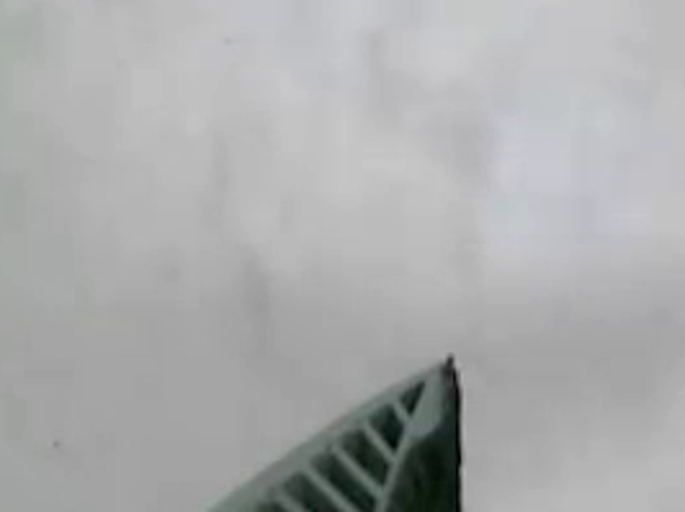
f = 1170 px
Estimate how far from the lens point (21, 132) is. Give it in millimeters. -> 155
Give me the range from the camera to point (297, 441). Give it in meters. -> 0.150
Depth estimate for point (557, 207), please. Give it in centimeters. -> 14.0
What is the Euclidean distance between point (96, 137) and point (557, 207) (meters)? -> 0.059
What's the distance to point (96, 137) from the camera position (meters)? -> 0.153
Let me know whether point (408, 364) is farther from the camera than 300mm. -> no
